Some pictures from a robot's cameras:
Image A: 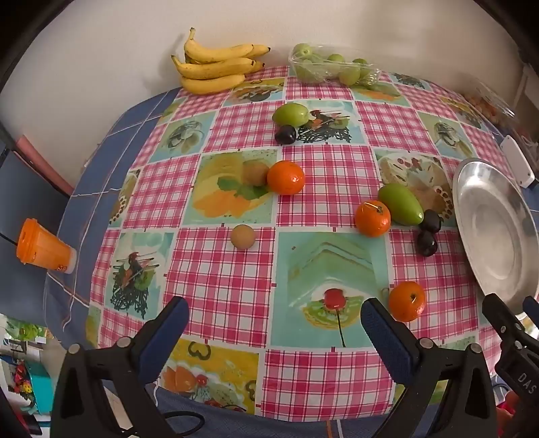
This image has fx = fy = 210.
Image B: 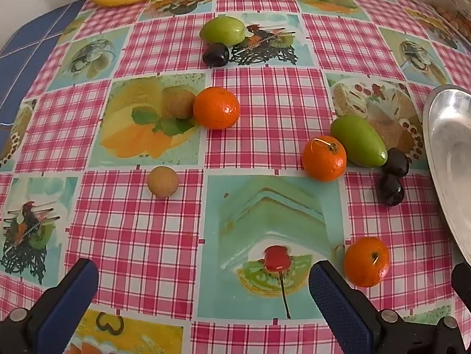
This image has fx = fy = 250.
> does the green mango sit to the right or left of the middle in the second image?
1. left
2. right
2
